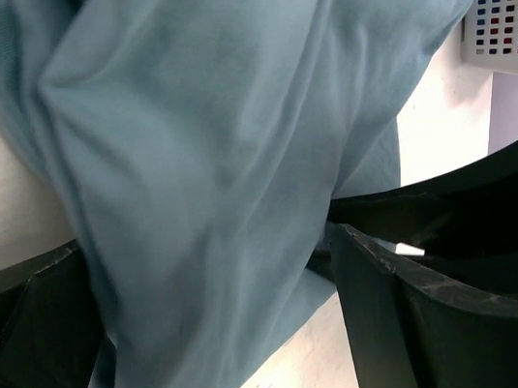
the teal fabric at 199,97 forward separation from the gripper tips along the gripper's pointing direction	3.1 cm
